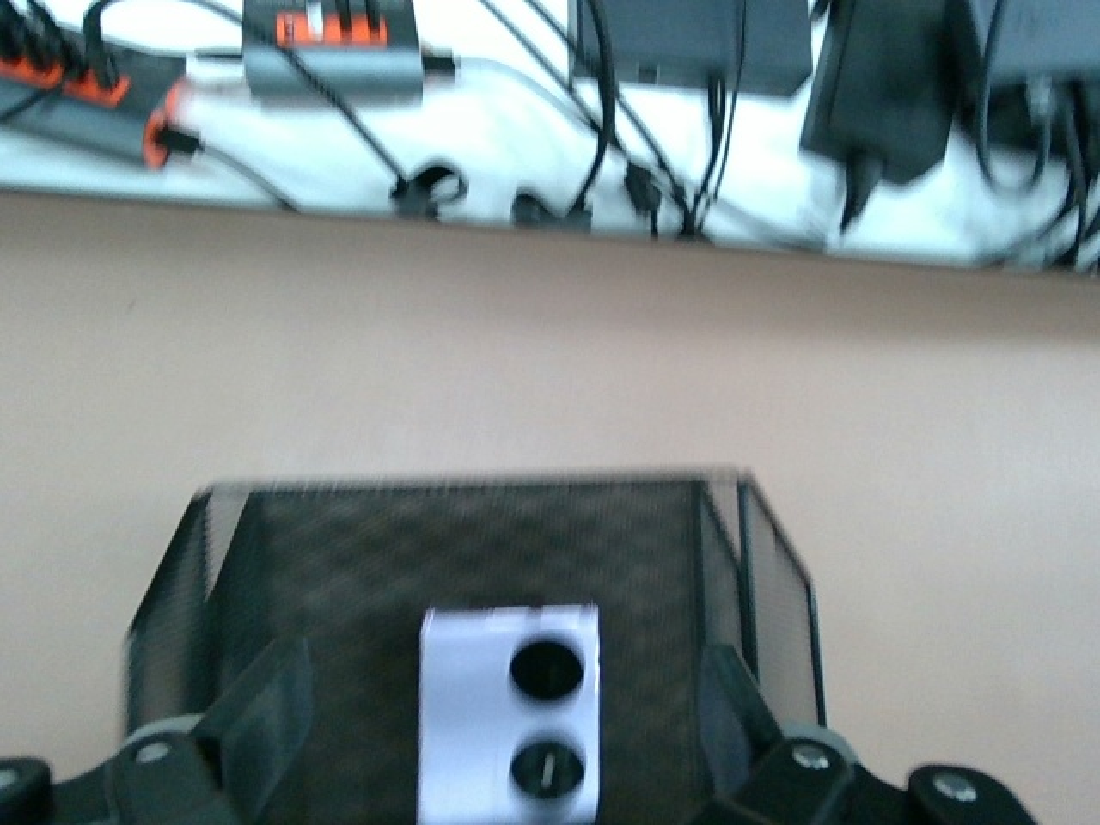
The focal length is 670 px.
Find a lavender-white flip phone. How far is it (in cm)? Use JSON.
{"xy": [511, 708], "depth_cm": 27.2}
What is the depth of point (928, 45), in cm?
42.2
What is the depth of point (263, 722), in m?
0.126
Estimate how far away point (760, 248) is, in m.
0.417
